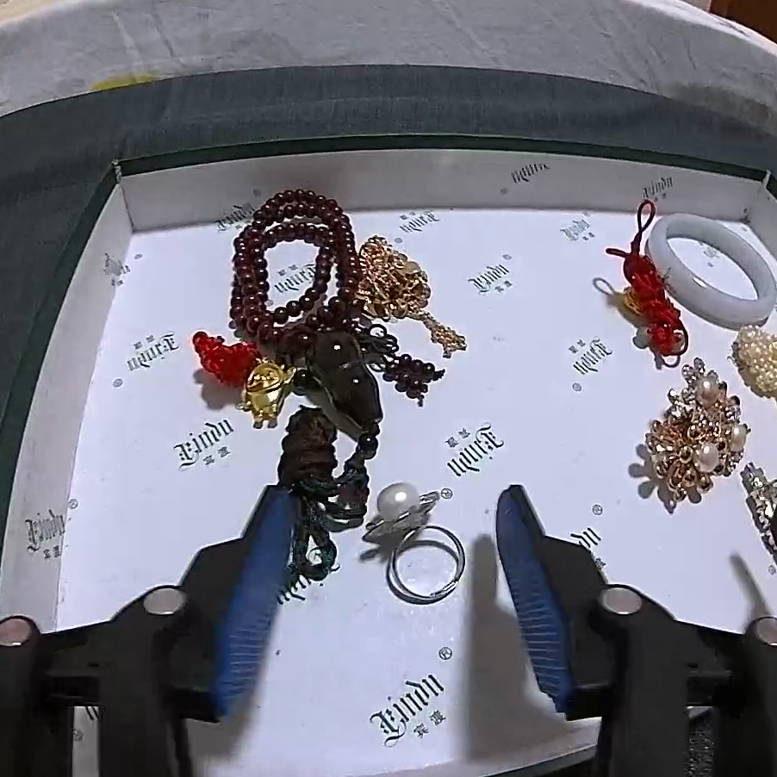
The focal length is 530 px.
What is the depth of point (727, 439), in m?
0.14
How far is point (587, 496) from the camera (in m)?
0.14
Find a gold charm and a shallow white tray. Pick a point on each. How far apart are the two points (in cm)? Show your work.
Gold charm: at (265, 392), depth: about 15.3 cm
Shallow white tray: at (308, 726), depth: about 10.0 cm
Gap across the image: about 7.7 cm
Depth gap = 15.3 - 10.0 = 5.3 cm
Straight-line distance = sqrt(gap across the image^2 + depth gap^2) = sqrt(7.7^2 + 5.3^2) = 9.3 cm
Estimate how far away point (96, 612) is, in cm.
11.1
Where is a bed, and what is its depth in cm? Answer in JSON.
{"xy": [308, 3], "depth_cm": 36.1}
